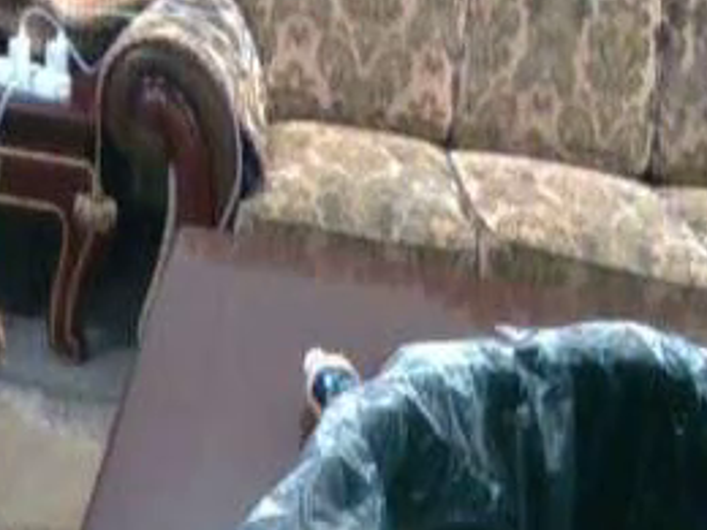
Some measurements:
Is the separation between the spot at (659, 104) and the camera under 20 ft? Yes.
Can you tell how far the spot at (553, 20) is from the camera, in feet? 8.2 ft.
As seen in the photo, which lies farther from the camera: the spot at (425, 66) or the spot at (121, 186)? The spot at (425, 66).
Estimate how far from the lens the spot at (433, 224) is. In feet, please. 6.5 ft.
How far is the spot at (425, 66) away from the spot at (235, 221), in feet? 2.5 ft.
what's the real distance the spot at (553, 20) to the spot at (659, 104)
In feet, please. 1.1 ft.
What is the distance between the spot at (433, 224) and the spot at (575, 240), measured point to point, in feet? 1.0 ft.
